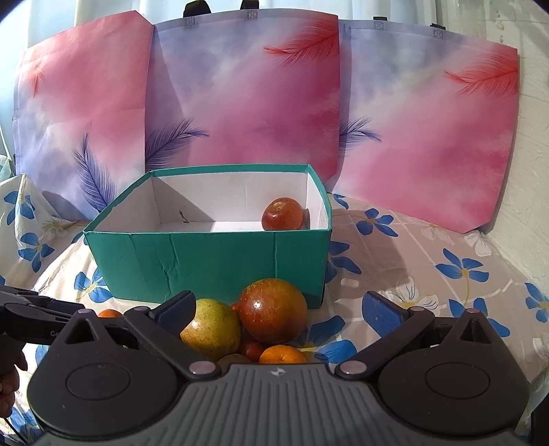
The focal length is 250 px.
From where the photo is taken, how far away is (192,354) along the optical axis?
62 mm

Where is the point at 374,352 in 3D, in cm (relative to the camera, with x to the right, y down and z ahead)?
(2.7, 3.4, 6.2)

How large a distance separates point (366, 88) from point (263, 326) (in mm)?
482

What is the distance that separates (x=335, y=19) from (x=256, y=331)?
1.831ft

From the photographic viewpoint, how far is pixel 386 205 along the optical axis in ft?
1.690

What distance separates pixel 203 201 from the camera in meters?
0.446

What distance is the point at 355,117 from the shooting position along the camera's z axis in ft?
1.583

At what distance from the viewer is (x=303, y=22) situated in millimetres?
367

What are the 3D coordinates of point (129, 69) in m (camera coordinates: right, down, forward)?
(-0.289, -0.317, 0.361)

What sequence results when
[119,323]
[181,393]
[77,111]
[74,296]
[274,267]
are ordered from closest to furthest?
[181,393] → [119,323] → [274,267] → [74,296] → [77,111]

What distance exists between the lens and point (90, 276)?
330mm

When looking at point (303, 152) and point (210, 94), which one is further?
point (303, 152)

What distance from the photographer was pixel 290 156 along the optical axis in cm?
51.7

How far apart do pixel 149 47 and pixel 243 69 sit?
7.86 inches

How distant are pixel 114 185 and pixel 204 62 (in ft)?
1.008

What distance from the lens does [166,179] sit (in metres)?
0.420

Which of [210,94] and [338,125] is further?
[338,125]

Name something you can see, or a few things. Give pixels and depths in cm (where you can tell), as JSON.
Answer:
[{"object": "box", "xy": [209, 257], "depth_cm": 25.1}, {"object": "white wall", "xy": [535, 137]}, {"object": "pear", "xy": [211, 328], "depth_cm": 21.4}]
